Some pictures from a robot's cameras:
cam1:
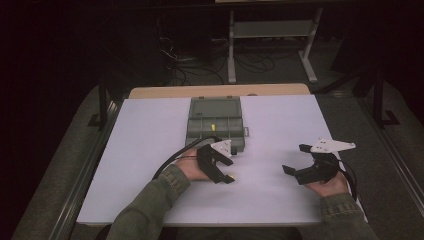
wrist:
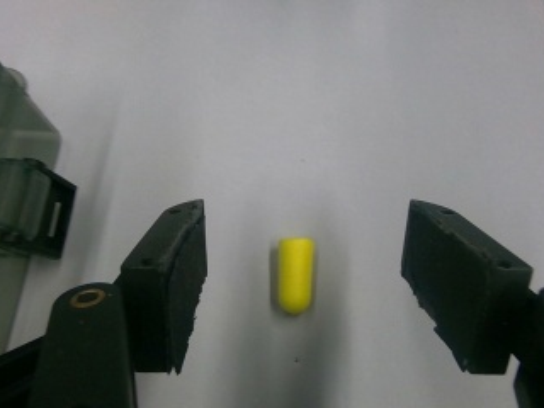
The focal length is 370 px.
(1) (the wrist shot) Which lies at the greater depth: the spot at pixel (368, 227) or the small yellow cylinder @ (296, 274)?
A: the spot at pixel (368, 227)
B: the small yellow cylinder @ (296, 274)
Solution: A
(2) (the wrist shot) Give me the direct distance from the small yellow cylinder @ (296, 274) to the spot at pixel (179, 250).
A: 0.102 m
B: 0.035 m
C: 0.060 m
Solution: C
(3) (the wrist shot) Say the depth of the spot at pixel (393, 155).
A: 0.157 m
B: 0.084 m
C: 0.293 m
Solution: A
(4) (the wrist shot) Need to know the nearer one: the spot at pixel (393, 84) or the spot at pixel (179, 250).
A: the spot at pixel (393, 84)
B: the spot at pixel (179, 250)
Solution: B
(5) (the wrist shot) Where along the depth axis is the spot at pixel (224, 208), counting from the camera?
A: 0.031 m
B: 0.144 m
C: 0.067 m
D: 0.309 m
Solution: B
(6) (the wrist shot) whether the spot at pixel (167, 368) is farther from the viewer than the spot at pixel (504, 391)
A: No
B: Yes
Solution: A
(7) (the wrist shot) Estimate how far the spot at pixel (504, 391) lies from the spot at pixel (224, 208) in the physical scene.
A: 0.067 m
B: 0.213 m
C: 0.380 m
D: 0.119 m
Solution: D
